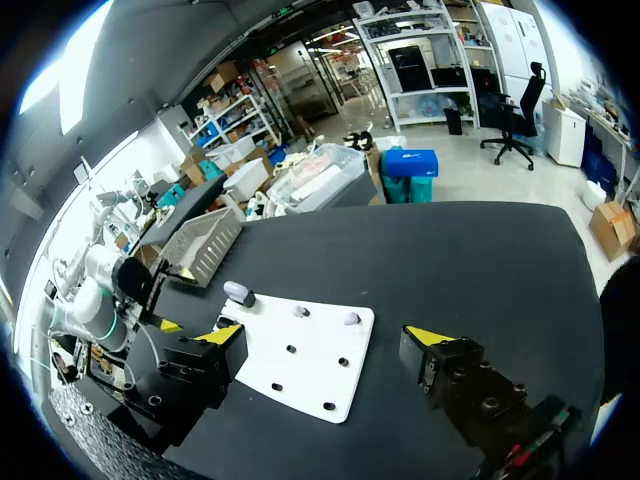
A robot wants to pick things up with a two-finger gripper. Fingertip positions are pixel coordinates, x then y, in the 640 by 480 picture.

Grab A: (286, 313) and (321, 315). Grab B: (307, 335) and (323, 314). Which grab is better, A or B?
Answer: A

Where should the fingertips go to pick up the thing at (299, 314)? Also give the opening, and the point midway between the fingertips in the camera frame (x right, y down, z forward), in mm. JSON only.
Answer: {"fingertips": [[294, 322], [310, 304]], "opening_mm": 38, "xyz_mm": [-33, 93, 305]}

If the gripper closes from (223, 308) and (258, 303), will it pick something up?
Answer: No

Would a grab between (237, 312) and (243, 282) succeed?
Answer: Yes

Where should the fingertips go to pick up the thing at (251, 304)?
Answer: [[237, 308], [246, 285]]

